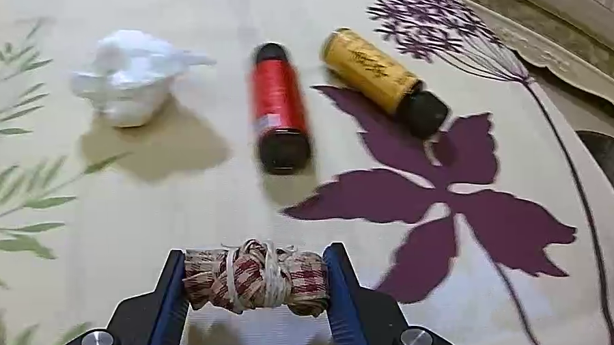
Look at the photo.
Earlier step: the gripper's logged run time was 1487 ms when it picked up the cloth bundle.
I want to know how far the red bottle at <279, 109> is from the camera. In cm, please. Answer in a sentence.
Along the camera's viewing axis, the red bottle at <279, 109> is 16.8 cm out.
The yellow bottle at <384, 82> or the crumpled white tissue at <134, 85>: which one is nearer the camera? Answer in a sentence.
Of the two, the yellow bottle at <384, 82> and the crumpled white tissue at <134, 85>, the one nearest the camera is the crumpled white tissue.
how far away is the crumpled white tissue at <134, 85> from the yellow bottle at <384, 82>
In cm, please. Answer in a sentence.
As the crow flies, the yellow bottle at <384, 82> to the crumpled white tissue at <134, 85> is 11.3 cm.
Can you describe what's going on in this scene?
A gripper is holding a tied bundle of red-and-cream checked cloth above a pale surface printed with purple flowers and green leaves. Further back lie a red container and a yellow one, both with black ends, along with a crumpled white item.
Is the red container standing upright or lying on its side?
The red container is lying on its side.
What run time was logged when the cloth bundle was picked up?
The logged run time was 1487 ms.
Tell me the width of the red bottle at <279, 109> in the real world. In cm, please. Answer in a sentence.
To fit around the red bottle at <279, 109>, the fingers should spread 2.2 cm.
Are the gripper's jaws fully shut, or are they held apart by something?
The jaws are held apart, closed around a bundle of checked cloth.
